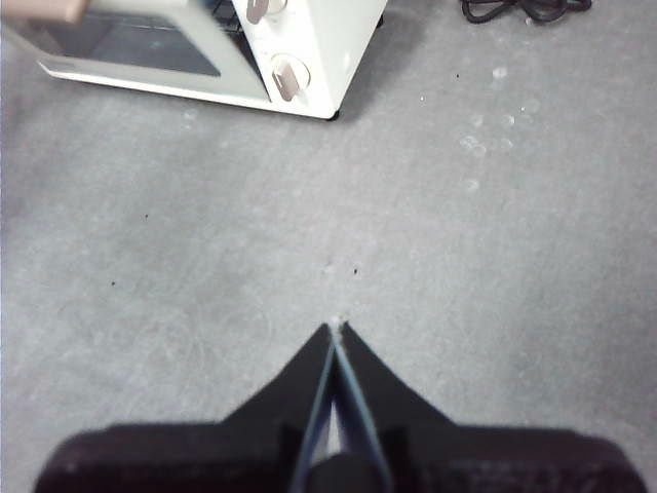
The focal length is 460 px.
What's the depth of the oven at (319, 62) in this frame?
About 0.378 metres
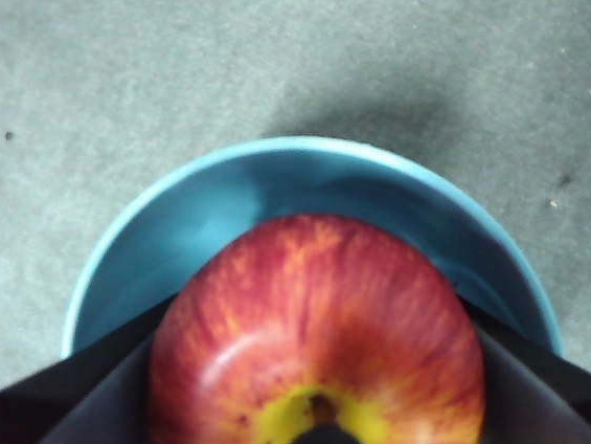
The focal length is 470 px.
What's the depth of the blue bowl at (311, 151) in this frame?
About 0.109 metres
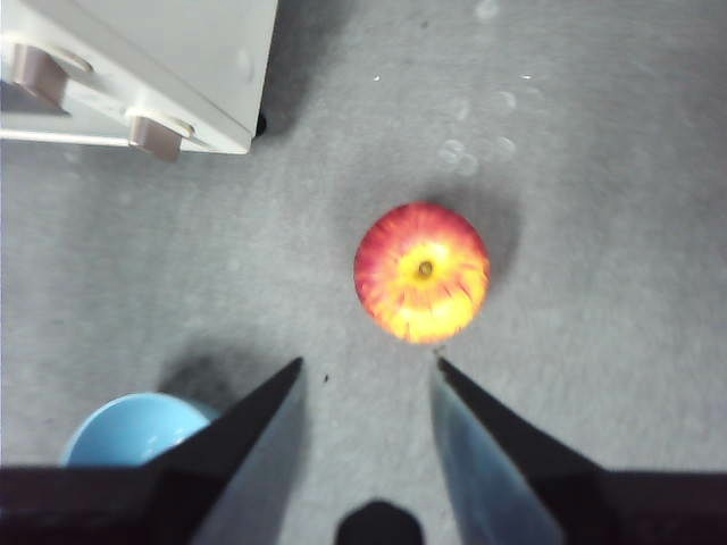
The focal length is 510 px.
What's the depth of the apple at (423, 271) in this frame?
About 0.260 metres
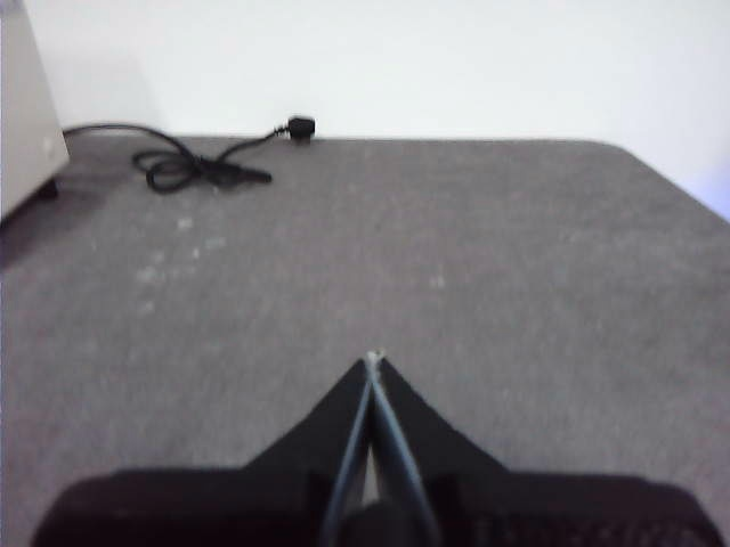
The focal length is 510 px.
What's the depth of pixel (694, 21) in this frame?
About 0.671 metres
